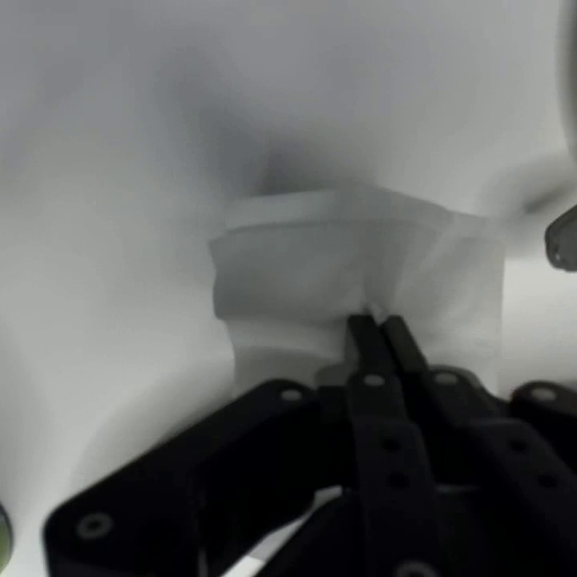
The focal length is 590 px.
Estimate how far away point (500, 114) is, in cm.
23.7
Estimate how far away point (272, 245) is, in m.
0.17
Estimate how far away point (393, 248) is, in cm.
16.5
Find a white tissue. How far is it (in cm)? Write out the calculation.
Position in the image: (328, 255)
Endpoints: (214, 290), (502, 290)
Apparent size = 502 − 214 = 288 px
True size ≈ 8.4 cm
Distance = focal length × true size / apparent size = 590 × 8.4 / 288 = 17.2 cm
